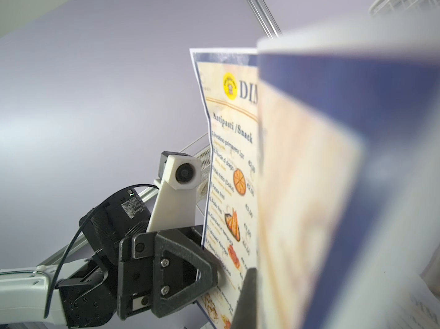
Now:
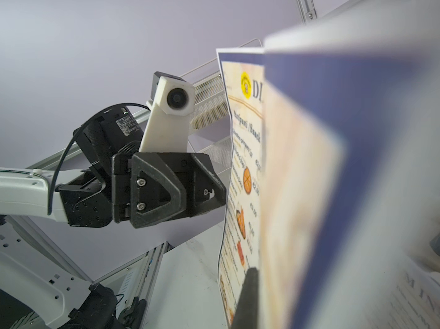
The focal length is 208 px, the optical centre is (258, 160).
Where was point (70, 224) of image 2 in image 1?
[69, 326]
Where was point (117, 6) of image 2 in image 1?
[128, 100]
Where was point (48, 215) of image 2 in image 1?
[45, 319]
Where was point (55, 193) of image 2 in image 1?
[55, 291]
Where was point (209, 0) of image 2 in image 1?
hidden
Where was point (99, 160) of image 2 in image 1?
[102, 247]
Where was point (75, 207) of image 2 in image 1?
[74, 304]
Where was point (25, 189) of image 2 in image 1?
[25, 291]
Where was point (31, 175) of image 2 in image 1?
[34, 273]
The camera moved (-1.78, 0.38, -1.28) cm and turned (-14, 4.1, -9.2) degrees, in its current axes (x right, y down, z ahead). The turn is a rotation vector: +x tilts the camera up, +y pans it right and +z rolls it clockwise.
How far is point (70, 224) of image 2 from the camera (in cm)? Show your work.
Same point in image 1: (69, 326)
Lens distortion: small, but non-square pixels can throw off triangulation
Depth by eye ~ 28.4 cm
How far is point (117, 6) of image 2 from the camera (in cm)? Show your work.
Same point in image 1: (128, 100)
Lens distortion: small, but non-square pixels can throw off triangulation
Depth by eye ~ 52.7 cm
